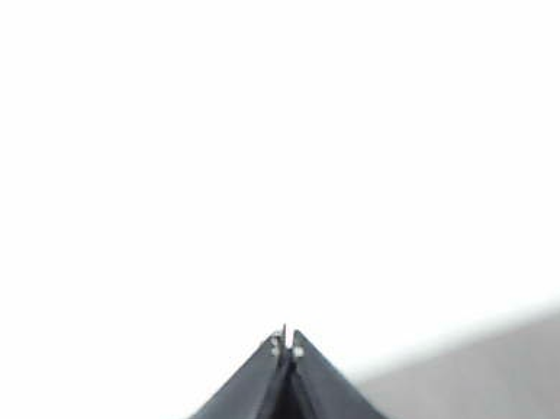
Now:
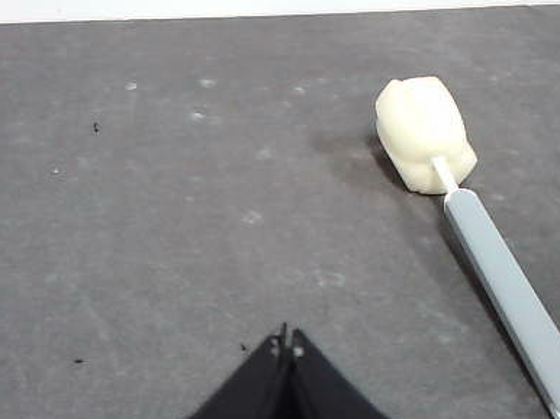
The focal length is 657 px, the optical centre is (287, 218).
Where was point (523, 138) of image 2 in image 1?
out of view
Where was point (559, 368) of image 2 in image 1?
out of view
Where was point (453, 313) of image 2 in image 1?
out of view
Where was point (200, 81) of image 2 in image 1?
out of view
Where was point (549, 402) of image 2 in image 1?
out of view
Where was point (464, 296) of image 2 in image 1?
out of view
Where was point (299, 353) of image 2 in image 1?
on the gripper
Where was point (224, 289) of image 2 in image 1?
out of view
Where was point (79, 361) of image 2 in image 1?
out of view
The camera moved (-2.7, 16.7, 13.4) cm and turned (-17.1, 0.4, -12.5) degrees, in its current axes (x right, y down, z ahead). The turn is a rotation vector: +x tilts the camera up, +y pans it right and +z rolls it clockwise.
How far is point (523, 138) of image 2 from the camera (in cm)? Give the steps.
Match in image 1: out of view, so can't triangulate
Depth by eye ~ 50.0 cm
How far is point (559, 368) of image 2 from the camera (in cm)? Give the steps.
Match in image 1: out of view, so can't triangulate
Depth by eye ~ 27.5 cm
